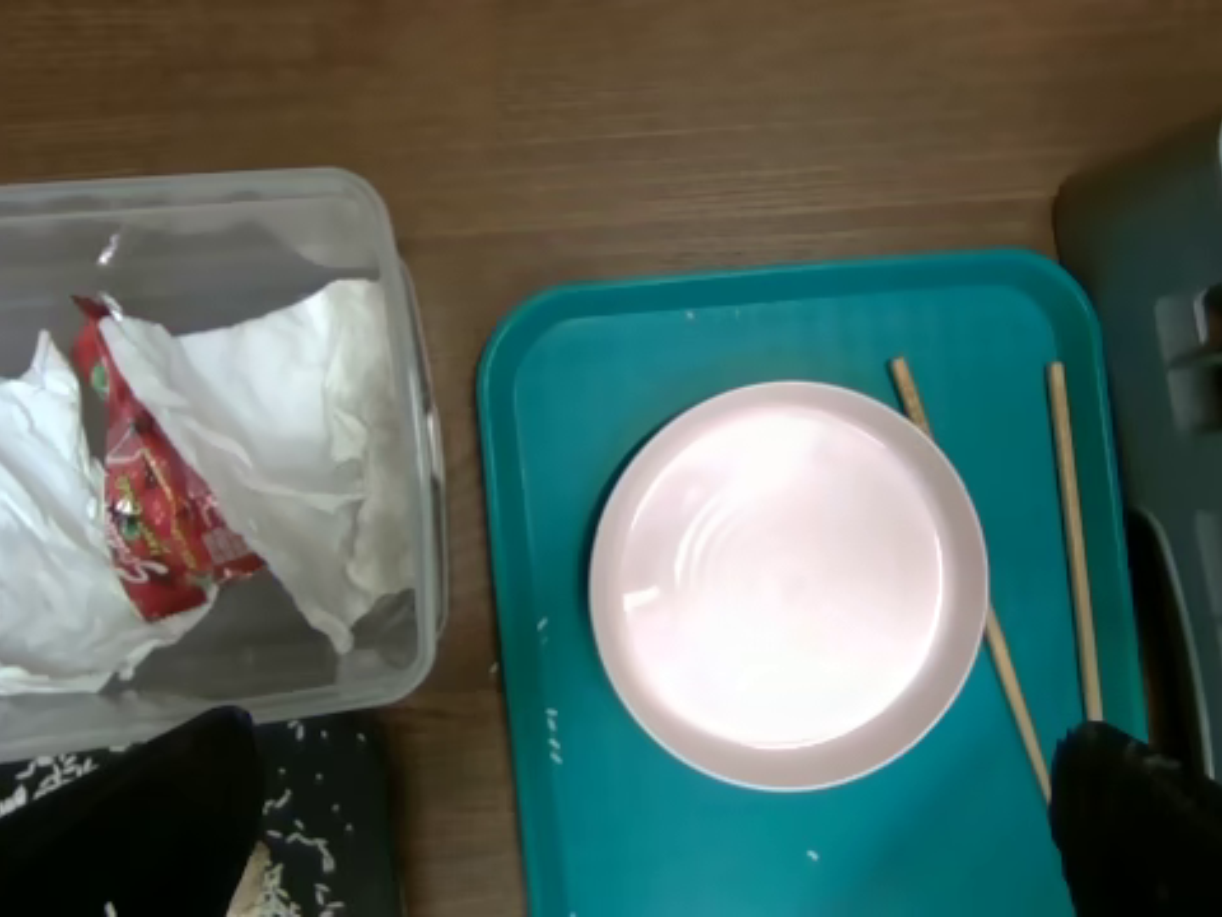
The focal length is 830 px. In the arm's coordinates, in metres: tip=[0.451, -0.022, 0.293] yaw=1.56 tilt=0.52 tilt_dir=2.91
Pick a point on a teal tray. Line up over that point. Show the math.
Teal tray: at (546, 510)
Going straight down, the gripper lands at: (580, 563)
Offset right in the image ≈ -0.016 m
Offset up in the image ≈ 0.024 m
Image right, in the arm's axes = (cos(yaw), sin(yaw)) = (cos(1.56), sin(1.56)) = (0.011, 1.000)
Image up, in the arm's axes = (-sin(yaw), cos(yaw)) = (-1.000, 0.011)
Move = offset right × image right + offset up × image up = -0.016 × (0.011, 1.000) + 0.024 × (-1.000, 0.011) = (-0.024, -0.016) m
Goal = tip + move = (0.451, -0.022) + (-0.024, -0.016) = (0.427, -0.038) m
Length of the move = √((-0.024)² + (-0.016)²) = 0.029 m
Lined up before the move (within 0.02 m)? 0.029 ≥ 0.02, so no
